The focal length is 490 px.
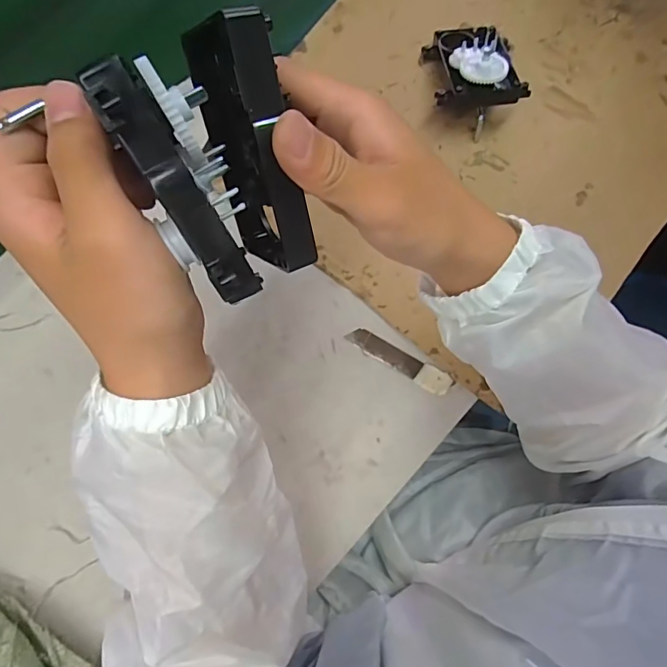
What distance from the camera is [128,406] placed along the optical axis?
223 millimetres

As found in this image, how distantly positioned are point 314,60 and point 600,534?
1.542 ft

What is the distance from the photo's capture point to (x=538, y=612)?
0.244 meters

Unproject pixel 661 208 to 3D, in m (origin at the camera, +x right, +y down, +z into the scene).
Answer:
(0.309, -0.117, 0.447)

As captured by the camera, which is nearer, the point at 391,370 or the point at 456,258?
the point at 456,258

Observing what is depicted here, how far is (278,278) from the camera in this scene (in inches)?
17.15

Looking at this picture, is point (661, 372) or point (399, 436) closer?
point (661, 372)

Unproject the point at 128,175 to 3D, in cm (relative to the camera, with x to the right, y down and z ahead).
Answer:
(-8.0, -6.2, 19.6)

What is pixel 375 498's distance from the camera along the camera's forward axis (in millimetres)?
410

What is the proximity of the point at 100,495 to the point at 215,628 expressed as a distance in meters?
0.109

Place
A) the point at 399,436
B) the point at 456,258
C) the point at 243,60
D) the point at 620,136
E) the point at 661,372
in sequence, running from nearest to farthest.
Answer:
the point at 243,60 < the point at 456,258 < the point at 661,372 < the point at 399,436 < the point at 620,136

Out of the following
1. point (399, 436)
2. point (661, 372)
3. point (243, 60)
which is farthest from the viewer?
point (399, 436)

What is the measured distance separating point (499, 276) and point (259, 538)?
19.0 cm

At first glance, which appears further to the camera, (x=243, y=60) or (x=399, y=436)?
(x=399, y=436)

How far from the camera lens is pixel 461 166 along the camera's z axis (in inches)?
18.08

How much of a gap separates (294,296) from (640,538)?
0.305 meters

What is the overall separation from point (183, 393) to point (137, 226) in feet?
0.259

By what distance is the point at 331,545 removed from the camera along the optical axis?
0.403 metres

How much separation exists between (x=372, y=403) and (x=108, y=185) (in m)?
0.290

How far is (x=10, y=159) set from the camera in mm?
195

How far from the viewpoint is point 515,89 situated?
0.429 metres

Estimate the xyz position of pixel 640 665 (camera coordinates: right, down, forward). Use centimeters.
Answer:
(12.2, 13.2, 19.1)

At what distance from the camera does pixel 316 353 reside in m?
0.434
